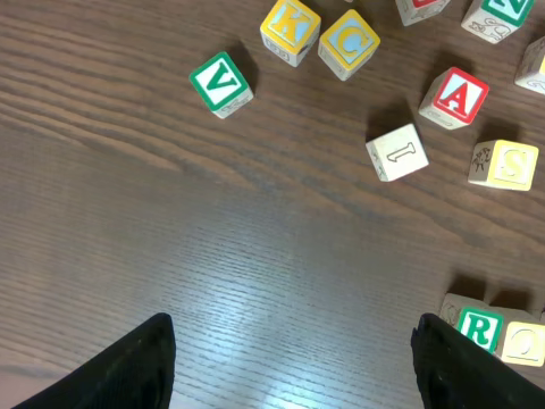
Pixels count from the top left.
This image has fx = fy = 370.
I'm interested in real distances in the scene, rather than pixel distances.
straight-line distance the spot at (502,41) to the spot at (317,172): 16.5 centimetres
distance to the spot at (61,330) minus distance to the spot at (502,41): 4.3 centimetres
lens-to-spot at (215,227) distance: 28.6 centimetres
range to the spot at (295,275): 28.4 centimetres
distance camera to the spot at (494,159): 23.7 centimetres
